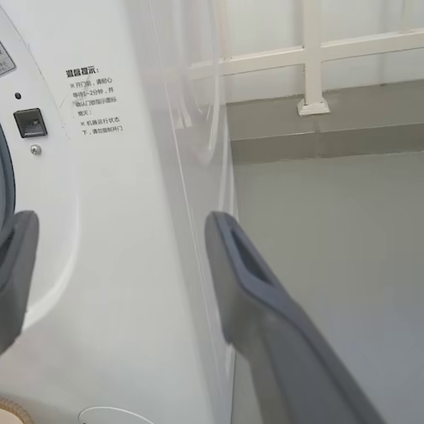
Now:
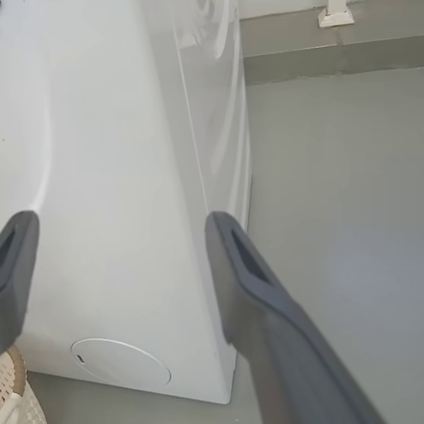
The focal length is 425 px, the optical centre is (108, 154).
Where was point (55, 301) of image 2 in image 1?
[68, 371]
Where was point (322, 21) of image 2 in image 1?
[301, 109]
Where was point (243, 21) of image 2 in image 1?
[229, 106]
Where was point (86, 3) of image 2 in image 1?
[115, 144]
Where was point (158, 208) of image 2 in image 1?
[163, 294]
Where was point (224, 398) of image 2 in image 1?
out of view
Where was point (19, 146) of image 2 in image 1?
[49, 237]
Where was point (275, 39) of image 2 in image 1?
[260, 123]
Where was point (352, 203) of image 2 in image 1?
[332, 280]
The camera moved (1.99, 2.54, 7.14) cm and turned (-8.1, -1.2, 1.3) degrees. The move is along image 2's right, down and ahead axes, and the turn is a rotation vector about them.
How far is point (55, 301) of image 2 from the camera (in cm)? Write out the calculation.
In image 1: (68, 371)
Lens distortion: small
Corrected for the turn = (68, 371) rotated by (8.1, 1.2, -1.3) degrees = (83, 300)
Disparity in x = 83 - 55 = 28 px
Pixels from centre = 83 - 108 = -25 px
Depth = (focal length * move right - pixels from centre * move ahead) / disparity = (425 * 1.99 - (-25) * 7.14) / 28 = (845.75 - (-178.5)) / 28 = 1024.25 / 28 = 36.6 cm
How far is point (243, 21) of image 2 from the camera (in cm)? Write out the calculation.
In image 1: (229, 106)
Lens distortion: small
Corrected for the turn = (229, 106) rotated by (8.1, 1.2, -1.3) degrees = (240, 40)
Disparity in y = 40 - 21 = 19 px
Pixels from centre = 40 - 154 = -114 px
Depth = (focal length * move down - pixels from centre * move ahead) / disparity = (425 * 2.54 - (-114) * 7.14) / 19 = (1079.5 - (-813.96)) / 19 = 1893.46 / 19 = 99.7 cm
